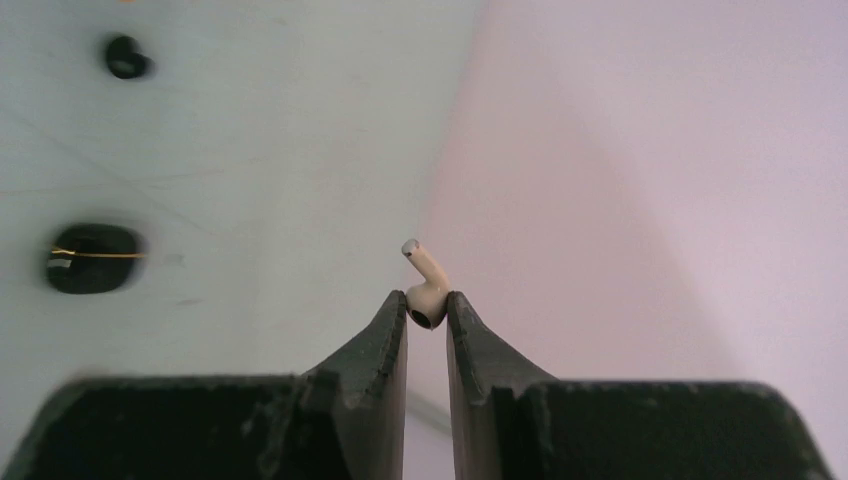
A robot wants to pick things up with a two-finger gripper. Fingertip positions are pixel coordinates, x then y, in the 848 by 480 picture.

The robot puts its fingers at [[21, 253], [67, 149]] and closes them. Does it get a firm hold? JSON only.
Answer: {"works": false, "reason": "misses"}

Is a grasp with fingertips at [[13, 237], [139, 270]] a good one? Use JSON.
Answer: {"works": true}

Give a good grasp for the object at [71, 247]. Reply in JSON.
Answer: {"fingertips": [[72, 300], [101, 207]]}

